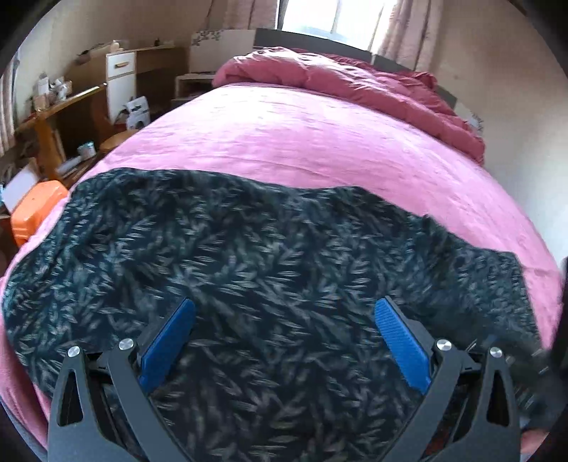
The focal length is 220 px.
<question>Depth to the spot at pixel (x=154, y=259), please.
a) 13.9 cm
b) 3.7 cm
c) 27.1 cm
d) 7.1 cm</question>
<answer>a) 13.9 cm</answer>
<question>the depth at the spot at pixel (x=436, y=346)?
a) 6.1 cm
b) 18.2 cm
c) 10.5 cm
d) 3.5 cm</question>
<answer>a) 6.1 cm</answer>
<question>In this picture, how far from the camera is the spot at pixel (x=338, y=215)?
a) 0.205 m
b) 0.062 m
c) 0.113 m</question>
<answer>a) 0.205 m</answer>
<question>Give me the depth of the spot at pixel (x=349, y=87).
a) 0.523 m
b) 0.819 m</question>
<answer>b) 0.819 m</answer>
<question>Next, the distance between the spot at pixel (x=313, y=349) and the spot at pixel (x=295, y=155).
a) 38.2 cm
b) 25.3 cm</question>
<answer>b) 25.3 cm</answer>
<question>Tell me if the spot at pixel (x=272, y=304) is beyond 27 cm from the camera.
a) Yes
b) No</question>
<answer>b) No</answer>
